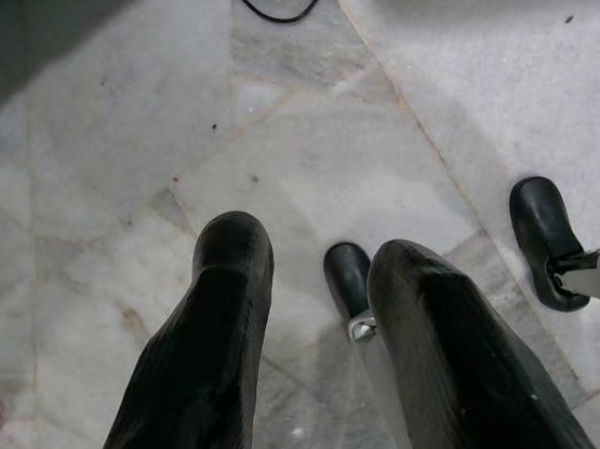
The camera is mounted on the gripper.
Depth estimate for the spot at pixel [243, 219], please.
10.5 cm
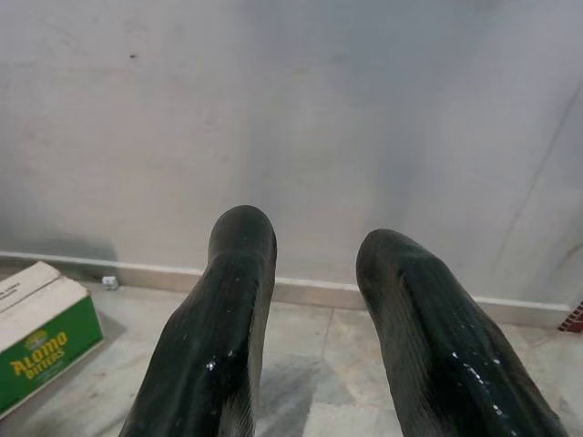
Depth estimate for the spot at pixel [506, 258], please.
96.0 cm
